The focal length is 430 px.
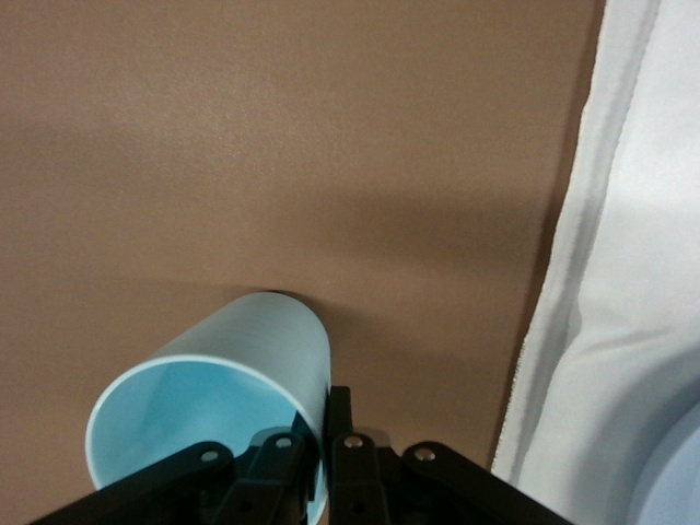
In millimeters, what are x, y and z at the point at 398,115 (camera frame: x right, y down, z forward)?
(19, -65, 181)

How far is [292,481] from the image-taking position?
10.0 centimetres

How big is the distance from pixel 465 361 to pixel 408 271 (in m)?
0.053

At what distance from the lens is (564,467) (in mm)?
213

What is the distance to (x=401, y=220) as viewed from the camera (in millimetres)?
191

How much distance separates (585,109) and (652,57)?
3.1 centimetres

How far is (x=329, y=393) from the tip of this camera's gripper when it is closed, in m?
0.019

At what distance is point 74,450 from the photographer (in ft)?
0.716

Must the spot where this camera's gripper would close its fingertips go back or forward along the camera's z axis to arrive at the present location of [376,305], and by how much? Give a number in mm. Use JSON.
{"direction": "forward", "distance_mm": 35}

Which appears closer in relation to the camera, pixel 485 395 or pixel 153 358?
pixel 153 358

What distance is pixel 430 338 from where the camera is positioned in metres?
0.202

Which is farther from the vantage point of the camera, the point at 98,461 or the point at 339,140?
the point at 339,140

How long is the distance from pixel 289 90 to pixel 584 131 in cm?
12.8

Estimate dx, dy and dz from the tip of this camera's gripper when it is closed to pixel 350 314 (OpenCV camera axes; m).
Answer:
(0.009, -0.040, 0.036)

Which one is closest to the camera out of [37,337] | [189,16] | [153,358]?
[153,358]

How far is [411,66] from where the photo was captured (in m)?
0.177

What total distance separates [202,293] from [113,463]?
81 millimetres

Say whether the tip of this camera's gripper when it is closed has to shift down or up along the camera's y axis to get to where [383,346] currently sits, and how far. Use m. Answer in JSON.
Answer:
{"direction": "up", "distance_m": 0.024}

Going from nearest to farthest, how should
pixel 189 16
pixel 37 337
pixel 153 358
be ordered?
pixel 153 358 < pixel 189 16 < pixel 37 337

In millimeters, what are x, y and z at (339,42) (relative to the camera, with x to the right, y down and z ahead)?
(-6, -94, 176)

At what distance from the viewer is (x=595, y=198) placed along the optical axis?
185 mm

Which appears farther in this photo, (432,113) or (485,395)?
(485,395)

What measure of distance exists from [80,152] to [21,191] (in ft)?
0.113

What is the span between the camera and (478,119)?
0.181m

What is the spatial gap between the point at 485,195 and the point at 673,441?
149 millimetres

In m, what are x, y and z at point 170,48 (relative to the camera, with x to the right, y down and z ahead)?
(-0.077, -0.092, 0.177)

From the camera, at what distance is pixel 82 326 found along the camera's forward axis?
204 millimetres
